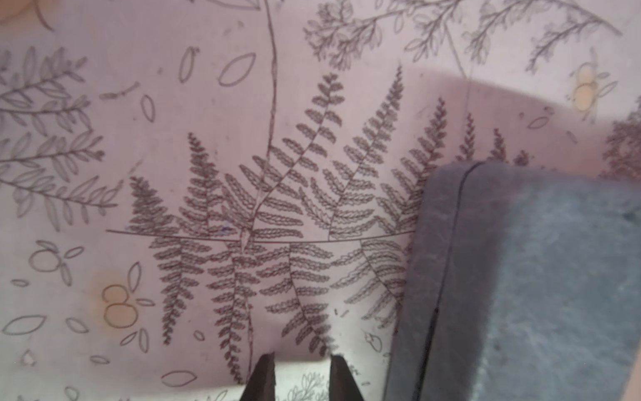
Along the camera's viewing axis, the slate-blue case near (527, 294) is 3 inches out.
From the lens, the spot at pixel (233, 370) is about 4 inches away.
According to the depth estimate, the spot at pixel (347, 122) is 4 inches from the camera.
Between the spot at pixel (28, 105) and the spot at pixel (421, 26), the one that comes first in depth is the spot at pixel (28, 105).
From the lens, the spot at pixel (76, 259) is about 3 inches away.
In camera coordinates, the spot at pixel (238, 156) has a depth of 3 inches.
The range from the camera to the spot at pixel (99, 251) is 3 inches.
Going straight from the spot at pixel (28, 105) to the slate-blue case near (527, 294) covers 5 inches.
